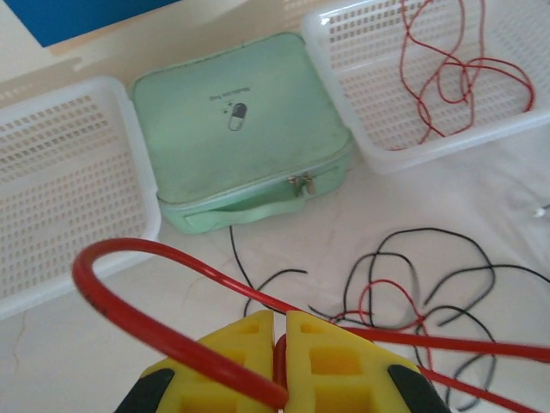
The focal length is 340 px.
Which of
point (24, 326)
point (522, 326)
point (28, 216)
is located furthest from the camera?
point (28, 216)

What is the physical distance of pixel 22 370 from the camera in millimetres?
392

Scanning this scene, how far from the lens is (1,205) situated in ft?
1.582

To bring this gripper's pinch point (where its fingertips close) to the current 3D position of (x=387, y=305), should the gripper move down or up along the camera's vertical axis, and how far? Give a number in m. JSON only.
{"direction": "down", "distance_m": 0.080}

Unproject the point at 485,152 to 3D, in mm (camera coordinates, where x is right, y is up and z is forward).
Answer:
(290, 74, 463)

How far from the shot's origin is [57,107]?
443 millimetres

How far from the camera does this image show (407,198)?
444 mm

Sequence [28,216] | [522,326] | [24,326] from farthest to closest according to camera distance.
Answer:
[28,216] > [24,326] > [522,326]

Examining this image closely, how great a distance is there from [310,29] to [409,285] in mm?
351

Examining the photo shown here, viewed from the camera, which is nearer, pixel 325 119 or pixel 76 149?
pixel 325 119

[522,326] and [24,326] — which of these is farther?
[24,326]

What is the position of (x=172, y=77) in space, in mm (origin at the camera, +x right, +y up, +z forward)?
(-137, 169, 445)

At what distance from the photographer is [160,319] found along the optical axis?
40.5 cm

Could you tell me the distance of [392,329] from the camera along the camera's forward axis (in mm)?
379

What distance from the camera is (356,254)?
41.8cm

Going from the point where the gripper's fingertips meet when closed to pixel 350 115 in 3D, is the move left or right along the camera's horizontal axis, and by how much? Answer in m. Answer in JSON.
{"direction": "right", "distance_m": 0.083}

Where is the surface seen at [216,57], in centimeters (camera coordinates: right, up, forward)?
(-8.1, 20.2, 45.7)

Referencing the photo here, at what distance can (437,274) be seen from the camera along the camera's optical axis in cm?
39.9

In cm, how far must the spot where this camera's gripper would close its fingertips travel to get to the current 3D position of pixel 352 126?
31.8

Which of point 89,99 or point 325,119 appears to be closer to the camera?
point 325,119

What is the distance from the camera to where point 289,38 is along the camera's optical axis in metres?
0.456

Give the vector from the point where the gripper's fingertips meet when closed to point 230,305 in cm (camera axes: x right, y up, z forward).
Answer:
(-5.5, -8.5, 31.1)

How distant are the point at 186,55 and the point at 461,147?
434 millimetres

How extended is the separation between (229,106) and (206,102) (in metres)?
0.029

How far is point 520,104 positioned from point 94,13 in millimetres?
599

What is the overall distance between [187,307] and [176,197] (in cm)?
13.8

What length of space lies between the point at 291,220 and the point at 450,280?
20.3 cm
